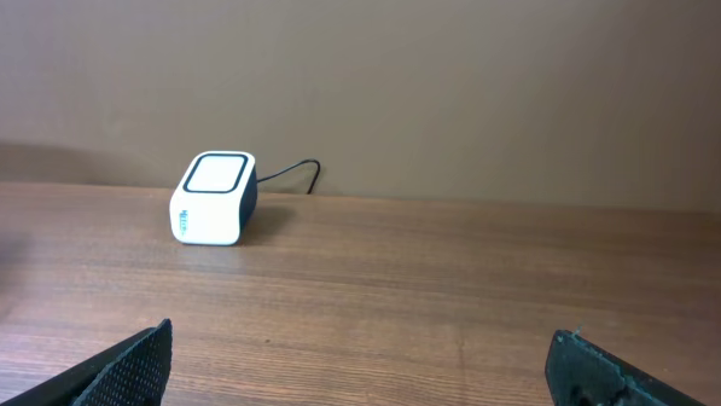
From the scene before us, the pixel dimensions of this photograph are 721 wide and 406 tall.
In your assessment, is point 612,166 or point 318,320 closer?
point 318,320

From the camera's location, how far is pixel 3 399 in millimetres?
290

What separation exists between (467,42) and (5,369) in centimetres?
59.6

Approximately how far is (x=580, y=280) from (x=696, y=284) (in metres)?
0.12

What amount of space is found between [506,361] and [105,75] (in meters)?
0.67

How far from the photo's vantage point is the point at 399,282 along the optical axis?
1.401 ft

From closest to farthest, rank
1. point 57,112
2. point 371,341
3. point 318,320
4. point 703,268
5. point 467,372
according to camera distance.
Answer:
point 467,372 < point 371,341 < point 318,320 < point 703,268 < point 57,112

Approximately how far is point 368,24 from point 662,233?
0.49 metres

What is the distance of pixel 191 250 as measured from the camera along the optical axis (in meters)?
0.48

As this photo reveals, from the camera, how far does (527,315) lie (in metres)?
0.38

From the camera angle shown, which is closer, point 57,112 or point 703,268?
point 703,268

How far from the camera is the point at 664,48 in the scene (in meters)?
0.51

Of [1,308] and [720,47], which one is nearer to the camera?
[1,308]

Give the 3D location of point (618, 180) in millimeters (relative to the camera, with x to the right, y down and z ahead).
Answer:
(388, -34, 586)

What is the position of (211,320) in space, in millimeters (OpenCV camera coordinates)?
(-141, 112, 369)

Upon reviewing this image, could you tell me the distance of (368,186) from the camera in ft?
2.07

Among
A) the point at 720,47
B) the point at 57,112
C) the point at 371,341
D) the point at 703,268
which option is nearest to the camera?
the point at 371,341

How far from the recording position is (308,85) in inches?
22.53

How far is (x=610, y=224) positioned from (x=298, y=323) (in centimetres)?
45.9

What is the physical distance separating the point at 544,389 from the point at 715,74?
49.6cm

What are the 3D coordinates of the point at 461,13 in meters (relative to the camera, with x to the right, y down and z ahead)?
(0.133, -0.247, 0.512)

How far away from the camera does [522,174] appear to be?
59.8 cm

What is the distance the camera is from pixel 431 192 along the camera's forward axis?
62.6 cm
